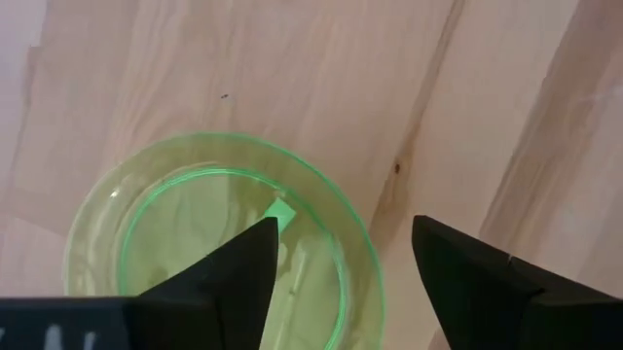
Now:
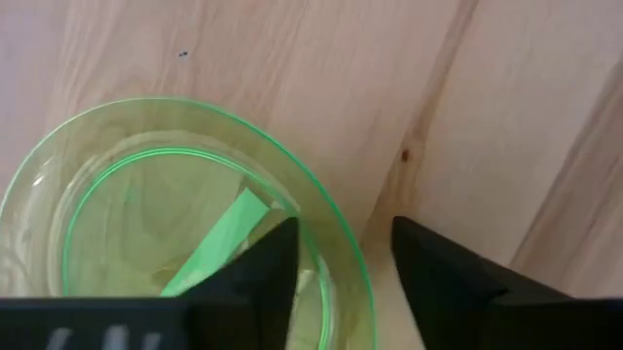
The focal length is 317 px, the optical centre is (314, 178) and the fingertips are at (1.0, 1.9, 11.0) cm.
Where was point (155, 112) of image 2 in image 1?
[200, 144]
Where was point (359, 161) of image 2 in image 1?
[365, 173]
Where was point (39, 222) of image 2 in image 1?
[107, 233]
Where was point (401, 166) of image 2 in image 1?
[395, 176]
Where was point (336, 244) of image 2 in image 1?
[350, 234]
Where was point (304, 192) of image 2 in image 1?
[324, 199]
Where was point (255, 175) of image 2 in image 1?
[285, 187]
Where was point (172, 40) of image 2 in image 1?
[215, 85]
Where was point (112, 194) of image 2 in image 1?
[164, 208]
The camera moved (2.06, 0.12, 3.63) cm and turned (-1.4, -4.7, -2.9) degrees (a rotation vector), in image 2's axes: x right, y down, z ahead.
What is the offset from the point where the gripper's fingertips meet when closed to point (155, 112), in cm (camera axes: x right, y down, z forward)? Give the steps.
Same point in image 1: (200, 144)
Lens distortion: small
Without the rotation = (200, 144) rotated by (1.4, 4.7, 2.9) degrees = (230, 132)
Shift in x = 230 - 155 = 75 px
Pixels from centre = 230 - 314 = -84 px
Depth = (focal length * move right - pixels from centre * move ahead) / shift = (317 * 2.06 - (-84) * 3.63) / 75 = (653.02 - (-304.92)) / 75 = 957.94 / 75 = 12.8 cm
Right of the camera = (x - centre x) * depth / focal length = (155 - 314) * 12.8 / 317 = -6.4 cm
Down from the camera = (y - centre y) * depth / focal length = (112 - 178) * 12.8 / 317 = -2.7 cm
From the fingertips = (right, down, depth) - fingertips = (-6.4, -2.7, 12.8) - (1.0, 1.9, 11.0) = (-7.4, -4.6, 1.8) cm
Is that point where the fingertips would close? no
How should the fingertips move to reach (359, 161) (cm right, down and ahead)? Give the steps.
Same point in image 1: (365, 173)
Lens distortion: small
Without the rotation = (365, 173) rotated by (1.4, 4.7, 2.9) degrees = (393, 168)
Shift in x = 393 - 359 = 34 px
Pixels from centre = 393 - 314 = 79 px
Depth = (focal length * move right - pixels from centre * move ahead) / shift = (317 * 2.06 - 79 * 3.63) / 34 = (653.02 - 286.77) / 34 = 366.25 / 34 = 10.8 cm
Right of the camera = (x - centre x) * depth / focal length = (359 - 314) * 10.8 / 317 = 1.5 cm
Down from the camera = (y - centre y) * depth / focal length = (161 - 178) * 10.8 / 317 = -0.6 cm
From the fingertips = (right, down, depth) - fingertips = (1.5, -0.6, 10.8) - (1.0, 1.9, 11.0) = (0.5, -2.5, -0.2) cm
Is that point where the fingertips would close? no
